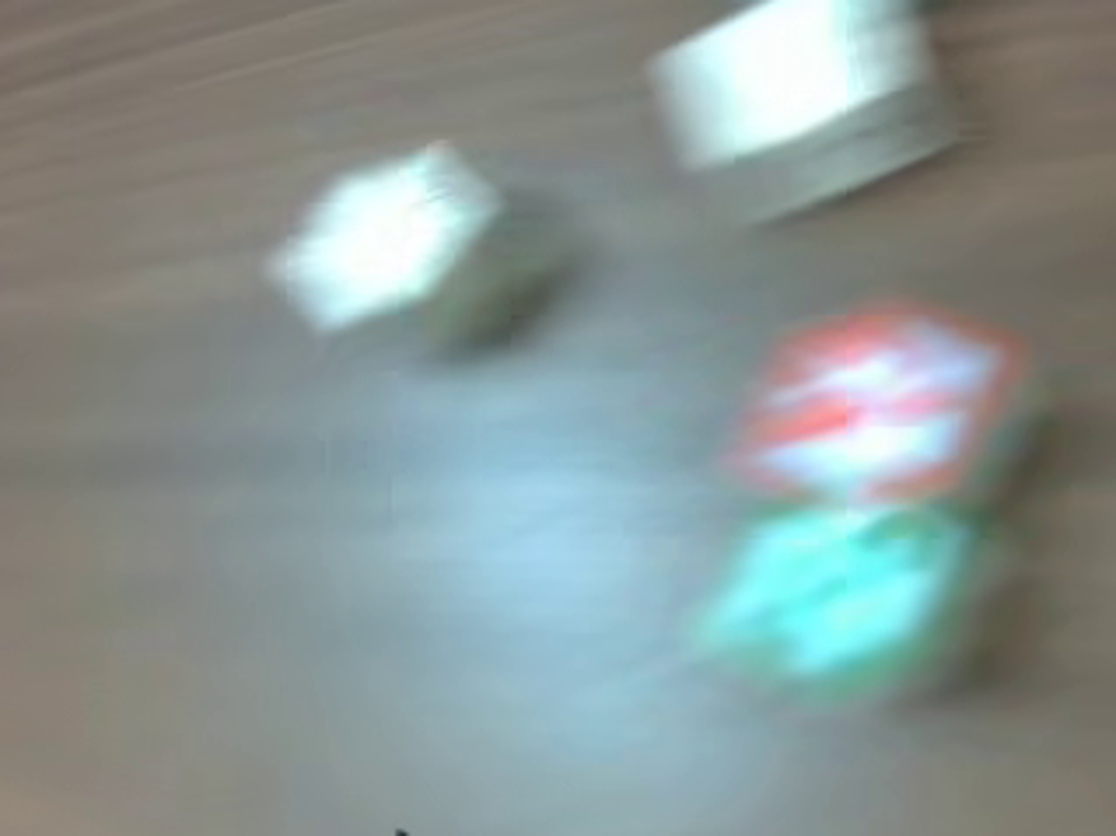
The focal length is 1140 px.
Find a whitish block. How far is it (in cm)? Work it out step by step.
Pixel: (806, 106)
Endpoints: (763, 1), (840, 193)
Apparent size = sqrt((840 - 763)^2 + (193 - 1)^2) = 207 px
True size ≈ 4.0 cm
Distance = focal length * true size / apparent size = 1140 * 4.0 / 207 = 22.0 cm
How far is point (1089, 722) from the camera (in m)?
0.200
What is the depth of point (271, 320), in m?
0.309
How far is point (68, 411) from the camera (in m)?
0.341
